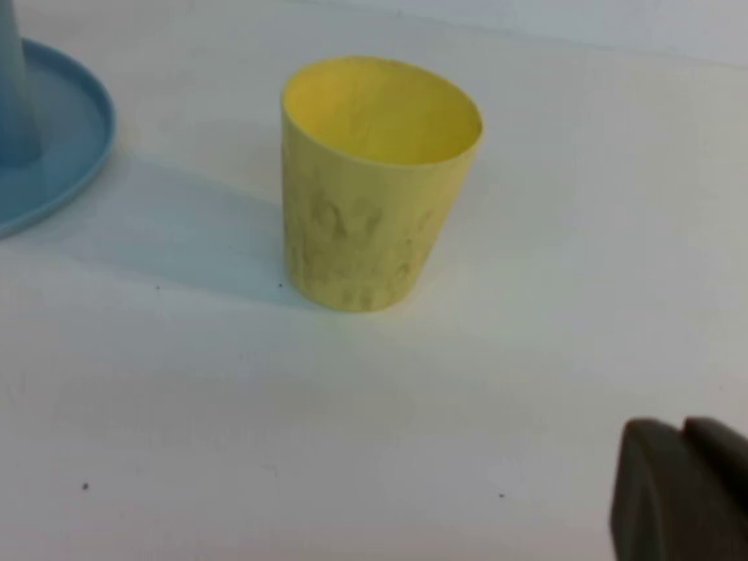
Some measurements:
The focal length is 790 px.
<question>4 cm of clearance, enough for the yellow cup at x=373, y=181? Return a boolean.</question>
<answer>False</answer>
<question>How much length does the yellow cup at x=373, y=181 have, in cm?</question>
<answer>10.4 cm</answer>
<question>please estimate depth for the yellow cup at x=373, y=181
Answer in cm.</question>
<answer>27.2 cm</answer>
